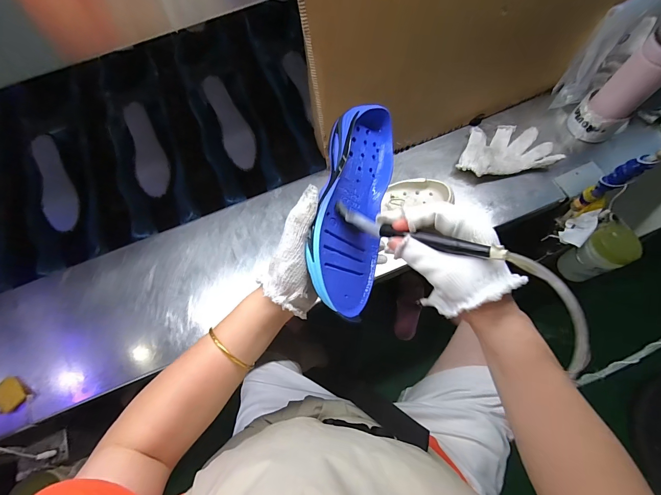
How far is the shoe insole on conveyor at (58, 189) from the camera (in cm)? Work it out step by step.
Opposite edges: (47, 134), (66, 232)
Actual span ≈ 20.3 cm
Span in the image = sqrt((66 - 47)^2 + (232 - 134)^2) = 100 px
Focal length ≈ 320 px
Distance = focal length * actual span / span in the image = 320 * 20.3 / 100 = 65.0 cm
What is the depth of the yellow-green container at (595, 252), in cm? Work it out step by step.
Opposite edges: (558, 272), (635, 233)
Actual span ≈ 16.8 cm
Span in the image = sqrt((635 - 558)^2 + (272 - 233)^2) = 86 px
Distance = focal length * actual span / span in the image = 320 * 16.8 / 86 = 62.5 cm
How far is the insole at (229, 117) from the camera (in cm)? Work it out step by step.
Opposite edges: (215, 76), (250, 169)
Actual span ≈ 20.9 cm
Span in the image = sqrt((250 - 215)^2 + (169 - 76)^2) = 99 px
Distance = focal length * actual span / span in the image = 320 * 20.9 / 99 = 67.6 cm
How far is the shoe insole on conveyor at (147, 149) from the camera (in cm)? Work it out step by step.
Opposite edges: (138, 102), (157, 197)
Actual span ≈ 20.5 cm
Span in the image = sqrt((157 - 138)^2 + (197 - 102)^2) = 97 px
Distance = focal length * actual span / span in the image = 320 * 20.5 / 97 = 67.6 cm
